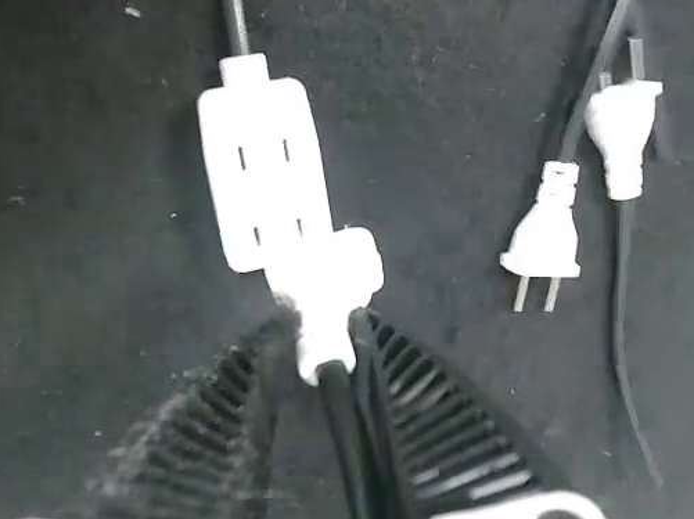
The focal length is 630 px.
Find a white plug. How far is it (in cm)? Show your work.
Position in the image: (543, 247)
Edge pixels: (512, 236), (576, 235)
Size in the image = √((576 − 512)² + (236 − 235)²) = 64 px
Physical size ≈ 2.1 cm
Distance = focal length × physical size ÷ size in the image = 630 × 2.1 ÷ 64 = 20.7 cm
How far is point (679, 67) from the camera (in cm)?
21.7
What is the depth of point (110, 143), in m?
0.166
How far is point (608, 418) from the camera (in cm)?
25.7
